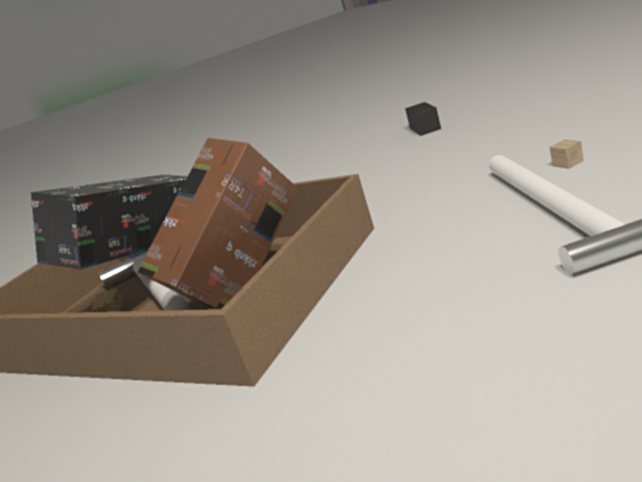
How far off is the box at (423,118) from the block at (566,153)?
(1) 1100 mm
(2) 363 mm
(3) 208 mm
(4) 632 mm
(2) 363 mm
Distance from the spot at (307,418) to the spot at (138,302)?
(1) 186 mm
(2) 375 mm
(2) 375 mm
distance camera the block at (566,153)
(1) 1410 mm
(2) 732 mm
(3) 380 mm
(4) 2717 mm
(2) 732 mm
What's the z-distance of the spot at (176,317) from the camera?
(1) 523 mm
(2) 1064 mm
(1) 523 mm
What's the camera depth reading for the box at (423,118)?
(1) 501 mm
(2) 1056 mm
(2) 1056 mm
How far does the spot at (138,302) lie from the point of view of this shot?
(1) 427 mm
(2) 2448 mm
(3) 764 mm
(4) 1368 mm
(3) 764 mm
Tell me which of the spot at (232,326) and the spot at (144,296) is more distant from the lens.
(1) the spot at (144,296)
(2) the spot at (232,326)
(1) the spot at (144,296)
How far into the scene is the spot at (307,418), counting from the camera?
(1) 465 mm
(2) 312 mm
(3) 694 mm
(1) 465 mm
